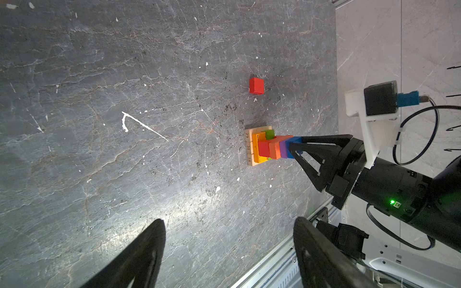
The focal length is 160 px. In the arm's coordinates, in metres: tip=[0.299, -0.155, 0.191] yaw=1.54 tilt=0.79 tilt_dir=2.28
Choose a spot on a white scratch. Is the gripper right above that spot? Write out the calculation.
White scratch: pixel (125, 114)
Going straight down, the gripper lands at: (154, 177)
Gap right in the picture ≈ -0.038 m
Gap up in the picture ≈ 0.084 m
Picture right, in the arm's axes = (cos(yaw), sin(yaw)) = (cos(1.54), sin(1.54)) = (0.031, 1.000)
Picture up, in the arm's axes = (-sin(yaw), cos(yaw)) = (-1.000, 0.031)
Move = gap right · picture right + gap up · picture up = -0.038 · (0.031, 1.000) + 0.084 · (-1.000, 0.031) = (-0.085, -0.035) m
New position = tip + move = (0.299, -0.155) + (-0.085, -0.035) = (0.214, -0.190) m
Distance to move = √((-0.085)² + (-0.035)²) = 0.092 m
Lined up (within 0.02 m)? 0.092 ≥ 0.02, so no
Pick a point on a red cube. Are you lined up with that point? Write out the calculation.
Red cube: pixel (257, 83)
Going straight down, the gripper lands at: (154, 177)
Gap right in the picture ≈ 0.196 m
Gap up in the picture ≈ 0.166 m
Picture right, in the arm's axes = (cos(yaw), sin(yaw)) = (cos(1.54), sin(1.54)) = (0.031, 1.000)
Picture up, in the arm's axes = (-sin(yaw), cos(yaw)) = (-1.000, 0.031)
Move = gap right · picture right + gap up · picture up = 0.196 · (0.031, 1.000) + 0.166 · (-1.000, 0.031) = (-0.160, 0.201) m
New position = tip + move = (0.299, -0.155) + (-0.160, 0.201) = (0.139, 0.046) m
Distance to move = √((-0.160)² + 0.201²) = 0.257 m
Lined up (within 0.02 m)? 0.257 ≥ 0.02, so no
